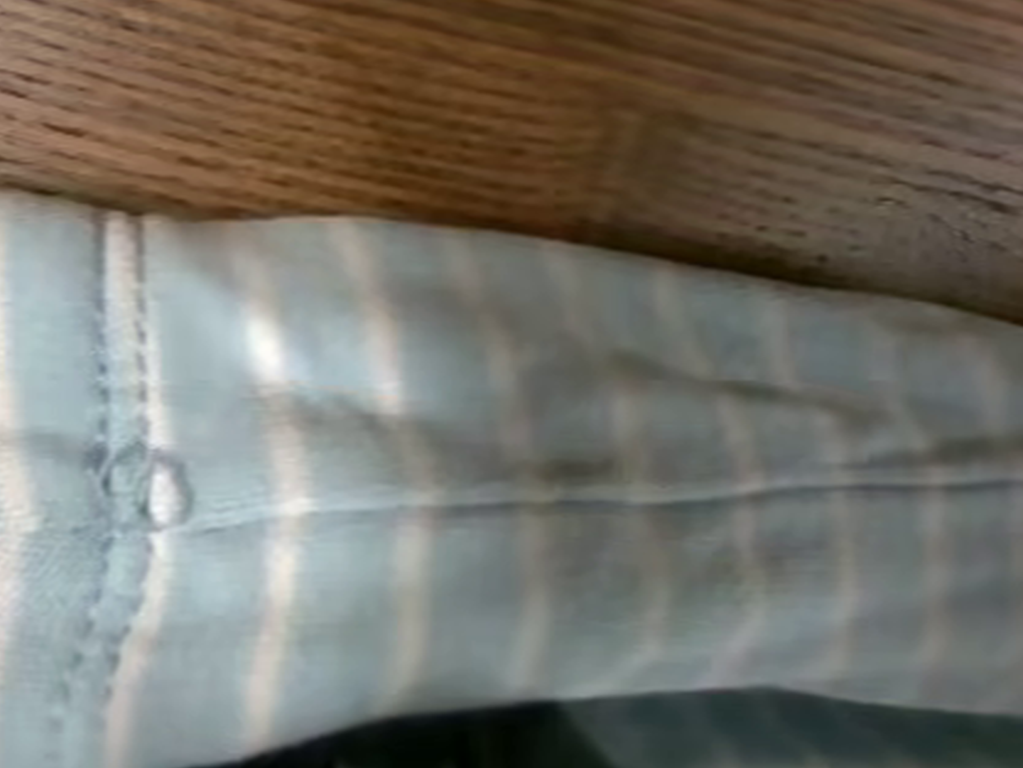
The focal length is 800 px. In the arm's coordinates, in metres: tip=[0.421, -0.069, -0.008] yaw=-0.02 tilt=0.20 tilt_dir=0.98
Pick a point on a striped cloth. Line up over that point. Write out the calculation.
Striped cloth: pixel (325, 474)
Where the gripper would land: (391, 634)
Offset right in the image ≈ -0.008 m
Offset up in the image ≈ 0.028 m
Image right, in the arm's axes = (cos(yaw), sin(yaw)) = (cos(-0.02), sin(-0.02)) = (1.000, -0.020)
Image up, in the arm's axes = (-sin(yaw), cos(yaw)) = (0.020, 1.000)
Move = offset right * image right + offset up * image up = -0.008 * (1.000, -0.020) + 0.028 * (0.020, 1.000) = (-0.007, 0.028) m
Target = tip + move = (0.421, -0.069) + (-0.007, 0.028) = (0.414, -0.041) m
Length of the move = sqrt((-0.007)^2 + 0.028^2) = 0.029 m
Already lined up (within 0.02 m)? 0.029 >= 0.02, so no
